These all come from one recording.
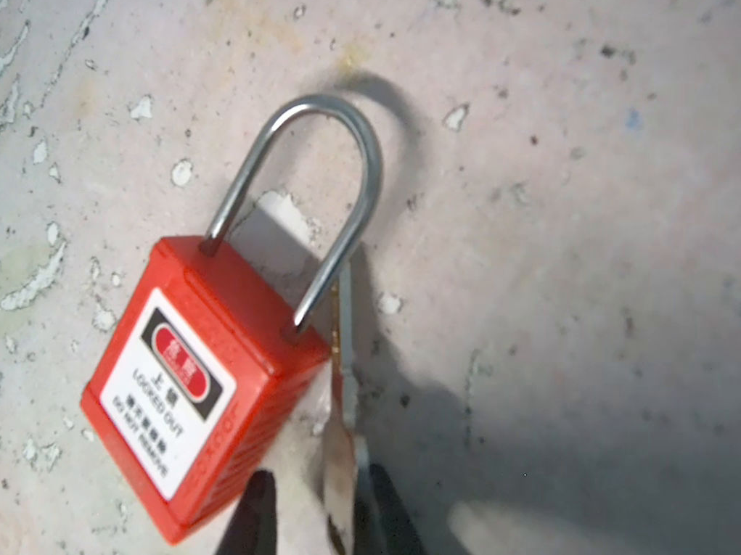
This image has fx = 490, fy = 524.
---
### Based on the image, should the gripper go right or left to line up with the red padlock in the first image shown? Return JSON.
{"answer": "left"}

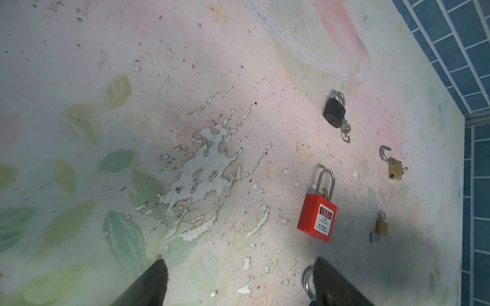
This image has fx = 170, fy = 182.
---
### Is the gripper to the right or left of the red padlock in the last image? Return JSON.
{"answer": "left"}

